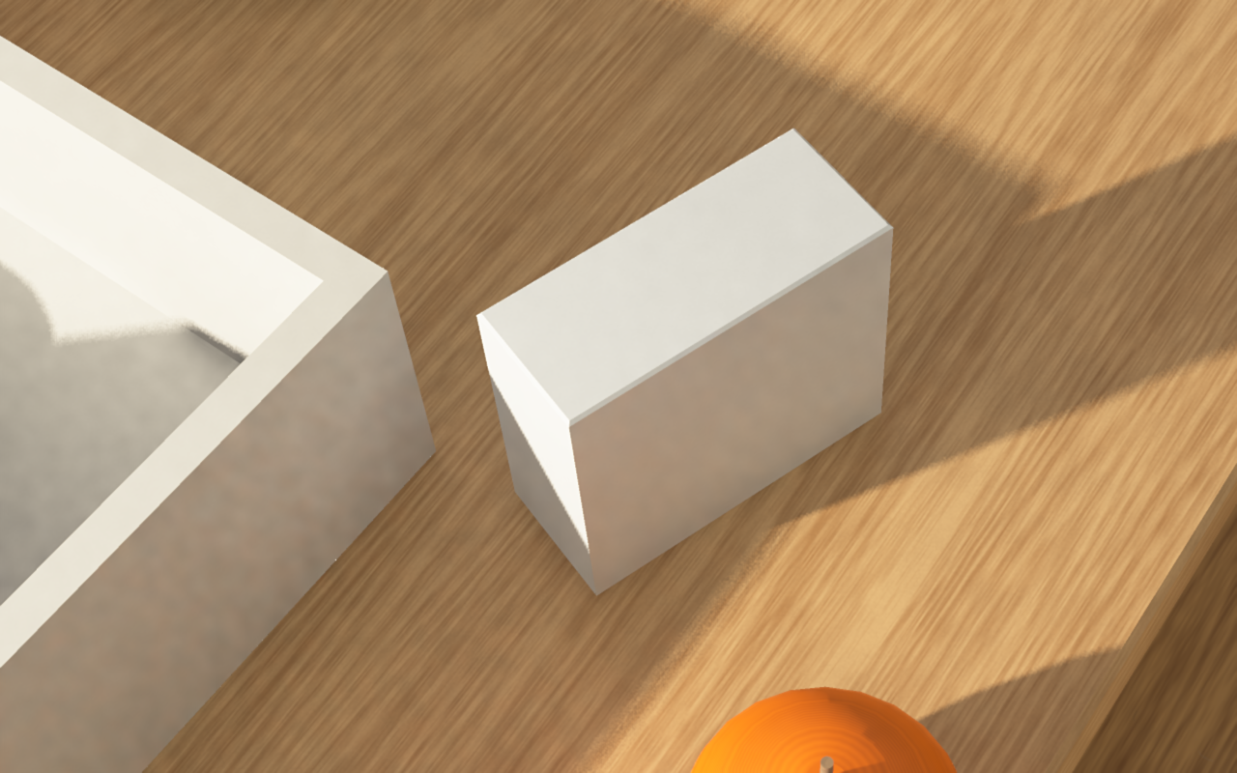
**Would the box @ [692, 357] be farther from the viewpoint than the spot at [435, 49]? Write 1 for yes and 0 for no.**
0

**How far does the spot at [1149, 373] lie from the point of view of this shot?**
Roughly 20.5 inches.

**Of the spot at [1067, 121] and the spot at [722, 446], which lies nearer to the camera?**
The spot at [722, 446] is closer.

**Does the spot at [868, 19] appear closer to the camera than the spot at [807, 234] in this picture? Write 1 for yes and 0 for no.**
0

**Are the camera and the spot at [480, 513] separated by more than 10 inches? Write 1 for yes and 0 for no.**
1

